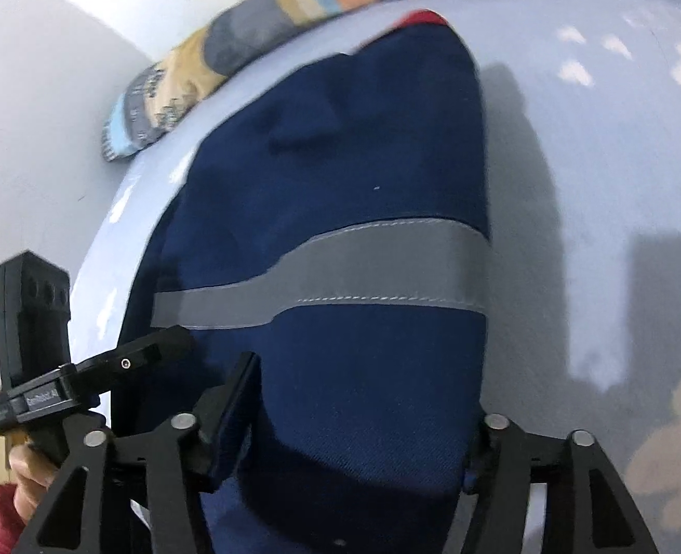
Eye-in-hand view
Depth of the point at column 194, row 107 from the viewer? About 653mm
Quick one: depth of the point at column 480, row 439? About 76mm
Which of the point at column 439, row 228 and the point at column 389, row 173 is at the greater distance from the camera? The point at column 389, row 173
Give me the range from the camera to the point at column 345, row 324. About 107mm
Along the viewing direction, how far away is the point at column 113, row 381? About 132mm
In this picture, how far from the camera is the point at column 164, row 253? About 204mm
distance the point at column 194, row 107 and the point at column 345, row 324 About 787mm
